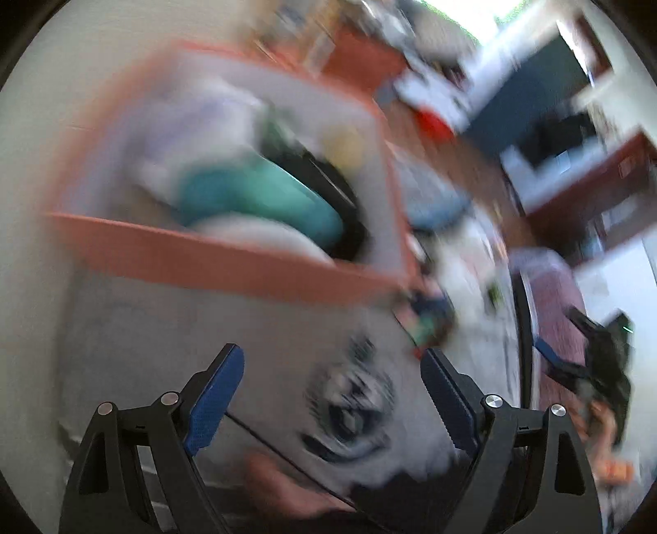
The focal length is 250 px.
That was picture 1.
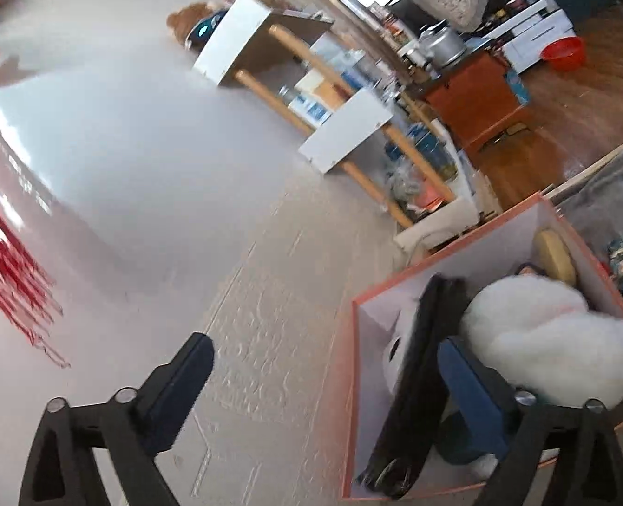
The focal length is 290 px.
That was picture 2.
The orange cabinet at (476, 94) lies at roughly 42.9 inches from the camera.
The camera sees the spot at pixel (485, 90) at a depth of 42.5 inches.
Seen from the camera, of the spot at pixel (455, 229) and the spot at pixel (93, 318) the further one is the spot at pixel (455, 229).
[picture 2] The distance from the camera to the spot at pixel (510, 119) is 43.1 inches.
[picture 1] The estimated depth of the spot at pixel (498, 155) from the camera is 89.3 inches.
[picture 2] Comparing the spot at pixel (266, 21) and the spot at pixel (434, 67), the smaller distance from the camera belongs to the spot at pixel (266, 21).
